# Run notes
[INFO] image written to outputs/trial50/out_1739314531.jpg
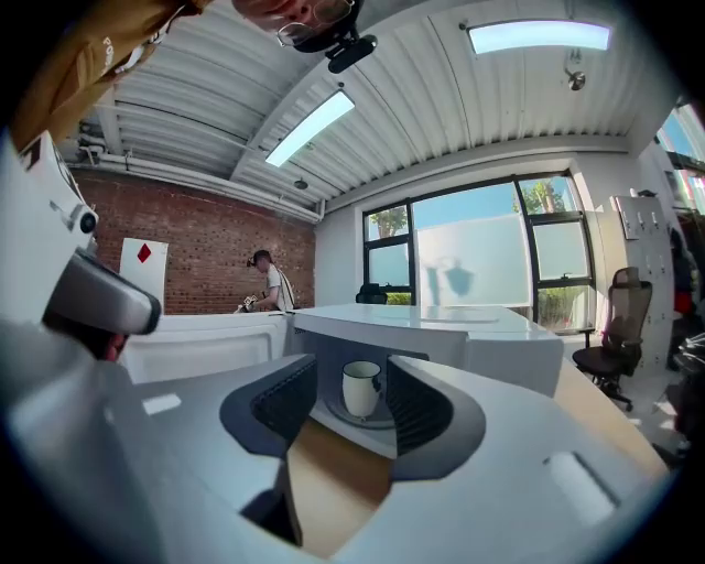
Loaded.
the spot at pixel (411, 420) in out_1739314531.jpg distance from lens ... 0.064 meters
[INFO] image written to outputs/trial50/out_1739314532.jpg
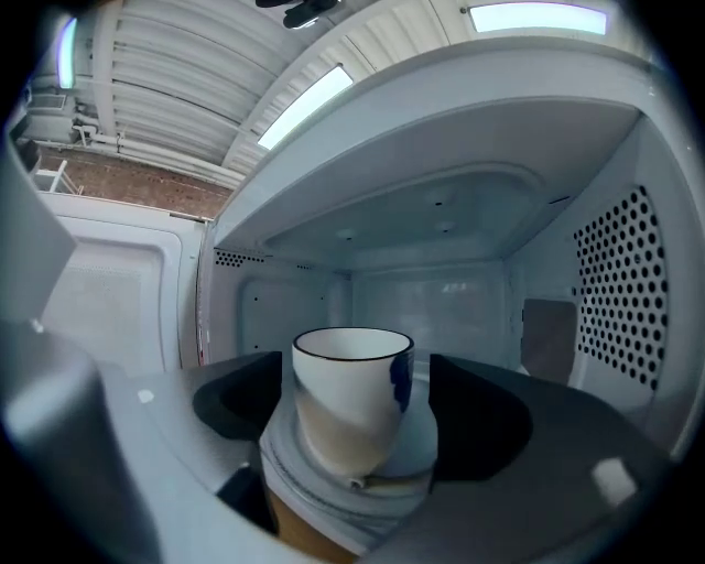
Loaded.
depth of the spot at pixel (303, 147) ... 0.073 meters
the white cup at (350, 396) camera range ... 0.055 meters
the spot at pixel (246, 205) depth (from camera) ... 0.110 meters
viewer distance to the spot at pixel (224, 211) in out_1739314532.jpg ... 0.139 meters
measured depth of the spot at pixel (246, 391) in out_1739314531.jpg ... 0.051 meters
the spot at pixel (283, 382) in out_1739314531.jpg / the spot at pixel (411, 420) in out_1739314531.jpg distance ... 0.064 meters
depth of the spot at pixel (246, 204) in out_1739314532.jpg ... 0.110 meters
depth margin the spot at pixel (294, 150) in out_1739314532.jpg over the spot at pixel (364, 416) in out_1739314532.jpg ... 0.022 meters
